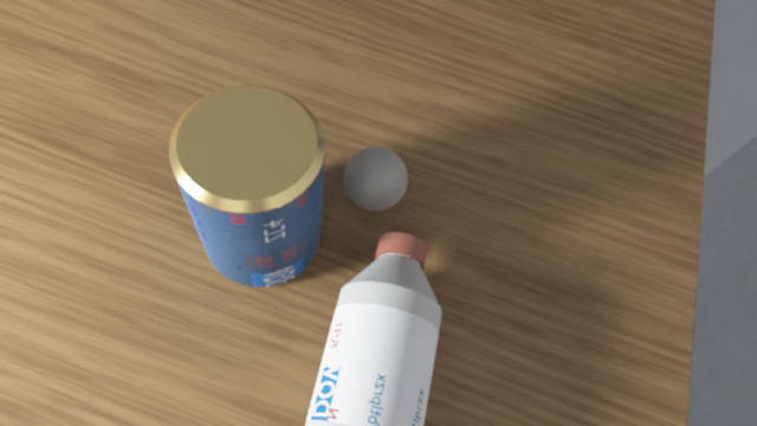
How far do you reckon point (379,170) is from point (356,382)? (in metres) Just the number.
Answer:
0.13
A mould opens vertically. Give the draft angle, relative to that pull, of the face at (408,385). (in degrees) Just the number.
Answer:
58
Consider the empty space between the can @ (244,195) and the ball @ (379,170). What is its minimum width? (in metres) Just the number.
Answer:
0.02
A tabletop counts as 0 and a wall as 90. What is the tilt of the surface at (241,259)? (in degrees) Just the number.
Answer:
90
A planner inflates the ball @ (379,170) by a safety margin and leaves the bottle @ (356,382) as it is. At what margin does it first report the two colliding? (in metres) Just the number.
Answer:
0.03
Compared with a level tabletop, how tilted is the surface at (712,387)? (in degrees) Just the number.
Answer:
90
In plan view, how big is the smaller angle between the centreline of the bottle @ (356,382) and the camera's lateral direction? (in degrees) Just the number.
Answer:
78
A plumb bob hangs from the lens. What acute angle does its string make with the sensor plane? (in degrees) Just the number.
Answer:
62
